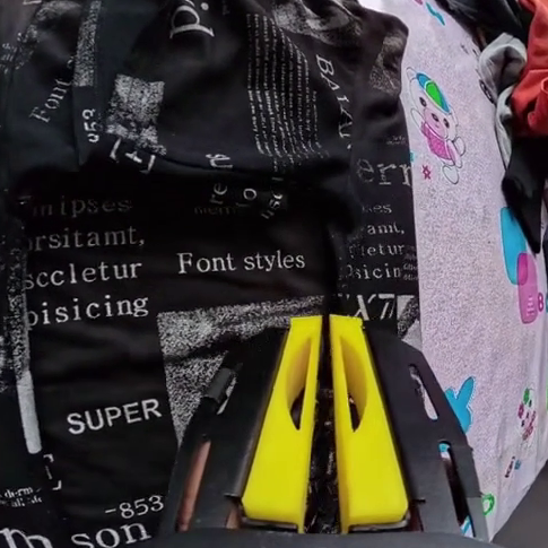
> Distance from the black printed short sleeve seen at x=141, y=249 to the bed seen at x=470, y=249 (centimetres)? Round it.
34 cm
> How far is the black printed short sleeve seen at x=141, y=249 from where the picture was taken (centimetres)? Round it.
15 cm
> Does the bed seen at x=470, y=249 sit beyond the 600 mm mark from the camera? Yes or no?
no
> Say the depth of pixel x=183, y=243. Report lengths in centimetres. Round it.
16 cm
